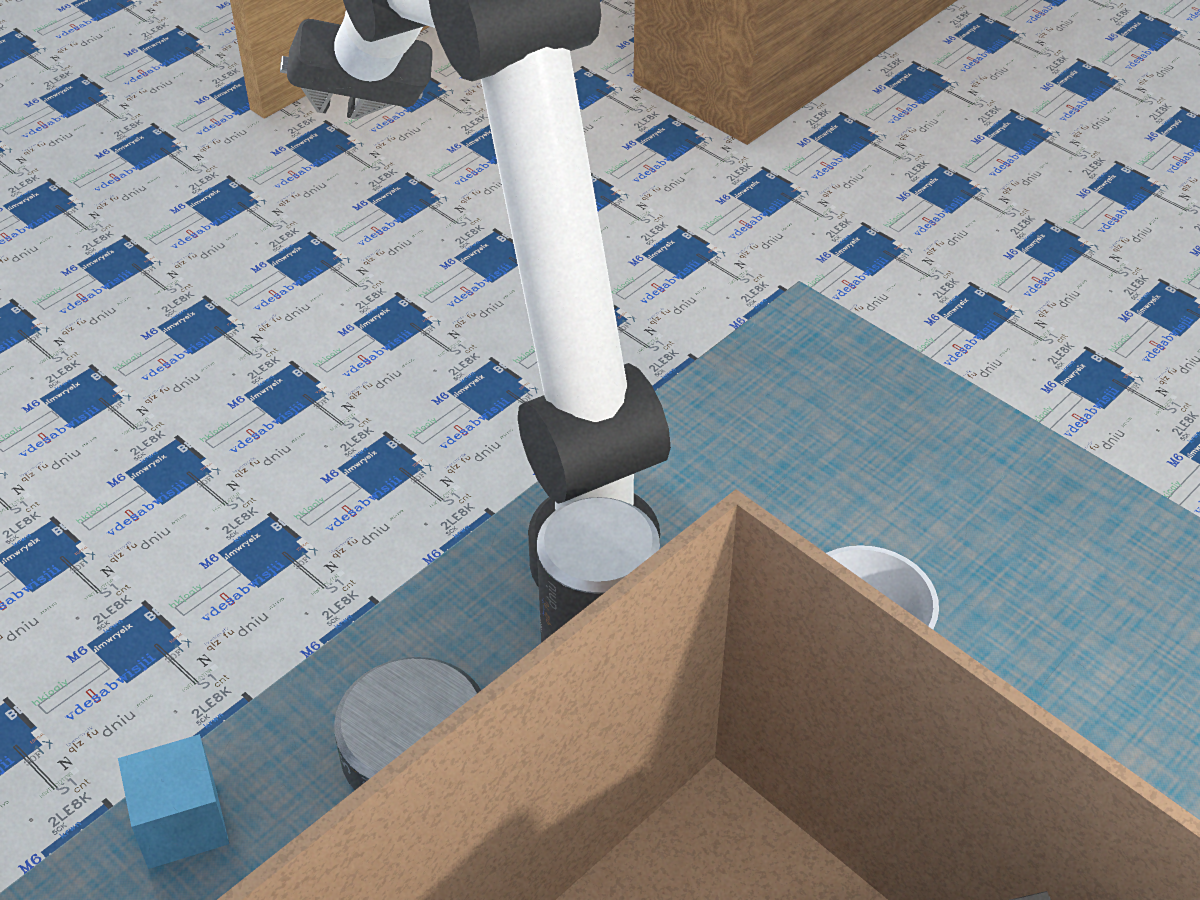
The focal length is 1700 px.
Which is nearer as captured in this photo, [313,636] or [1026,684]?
[1026,684]

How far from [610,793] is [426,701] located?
0.423 feet

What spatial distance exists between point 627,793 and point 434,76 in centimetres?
175.5

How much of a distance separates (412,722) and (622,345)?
1193 mm

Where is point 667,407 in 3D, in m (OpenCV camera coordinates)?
(0.045, -0.029, 1.145)

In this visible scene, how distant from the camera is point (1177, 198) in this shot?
227.7cm

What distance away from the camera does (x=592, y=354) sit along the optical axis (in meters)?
0.92

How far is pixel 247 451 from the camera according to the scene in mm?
1967

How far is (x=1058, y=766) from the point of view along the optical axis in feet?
2.36

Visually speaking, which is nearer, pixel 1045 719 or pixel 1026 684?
pixel 1045 719

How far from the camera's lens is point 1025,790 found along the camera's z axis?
74.8cm

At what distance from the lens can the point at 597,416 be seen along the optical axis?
93.4 centimetres

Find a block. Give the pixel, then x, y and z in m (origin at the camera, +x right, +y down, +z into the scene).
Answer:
(172, 801), at (-0.224, 0.184, 0.889)

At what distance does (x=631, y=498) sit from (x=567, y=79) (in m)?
0.26

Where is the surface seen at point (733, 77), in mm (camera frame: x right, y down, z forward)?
(180, -503, 2295)

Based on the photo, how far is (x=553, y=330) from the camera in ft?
2.98

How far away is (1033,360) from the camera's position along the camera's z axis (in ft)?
6.78

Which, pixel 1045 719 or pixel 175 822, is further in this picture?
pixel 175 822
